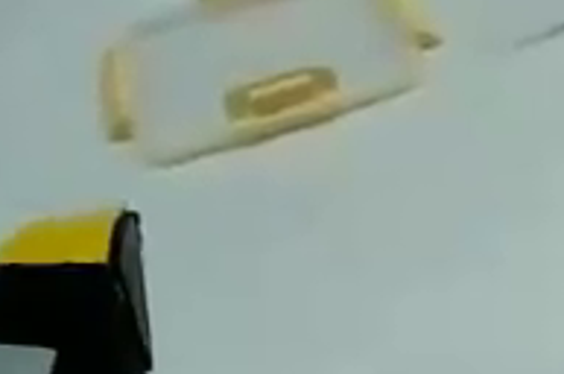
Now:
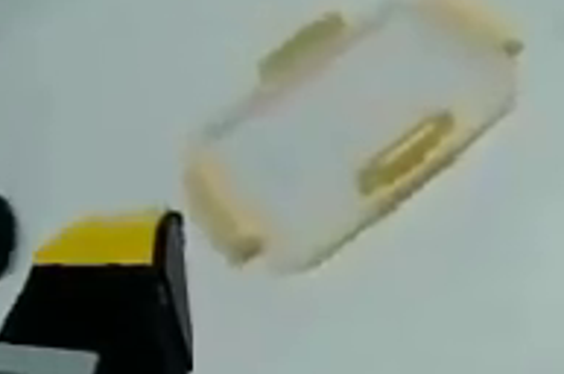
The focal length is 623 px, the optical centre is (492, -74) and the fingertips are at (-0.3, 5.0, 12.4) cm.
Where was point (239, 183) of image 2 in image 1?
[139, 78]
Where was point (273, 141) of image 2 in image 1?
[184, 52]
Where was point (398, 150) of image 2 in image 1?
[269, 89]
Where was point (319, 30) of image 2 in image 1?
out of view
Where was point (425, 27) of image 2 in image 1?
[365, 1]
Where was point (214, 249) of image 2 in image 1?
[98, 126]
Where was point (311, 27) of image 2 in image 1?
out of view
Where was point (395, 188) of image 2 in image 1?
[265, 124]
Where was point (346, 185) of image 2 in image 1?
[216, 105]
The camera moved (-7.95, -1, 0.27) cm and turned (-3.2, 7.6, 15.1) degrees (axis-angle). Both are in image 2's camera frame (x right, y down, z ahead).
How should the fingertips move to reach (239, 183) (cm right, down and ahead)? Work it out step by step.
Match in image 1: (139, 78)
Lens distortion: too large to triangulate
Estimated depth ~ 29.6 cm
Right of the camera ~ -13.7 cm
Down from the camera ~ 13.9 cm
From the fingertips = (right, down, depth) - fingertips = (-13.7, 13.9, 29.6) - (-0.3, 5.0, 12.4) = (-13.4, 8.9, 17.2) cm
Between the fingers? no
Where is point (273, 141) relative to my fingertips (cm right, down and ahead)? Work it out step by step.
Match in image 1: (184, 52)
Lens distortion: significant, but it mostly cancels in the depth
Without the rotation = (184, 52) rotated by (3.2, -7.6, -15.1) degrees = (123, 116)
Parallax in x = 123 - 273 = -150 px
Pixels from centre = 123 - 492 = -369 px
Depth = (focal length * move right - pixels from centre * move ahead) / parallax = (623 * (-7.95) - (-369) * 0.27) / (-150) = (-4952.85 - (-99.63)) / (-150) = -4853.22 / (-150) = 32.4 cm
Right of the camera ~ -12.4 cm
Down from the camera ~ 12.2 cm
From the fingertips = (right, down, depth) - fingertips = (-12.4, 12.2, 32.4) - (-0.3, 5.0, 12.4) = (-12.1, 7.2, 20.0) cm
Between the fingers? no
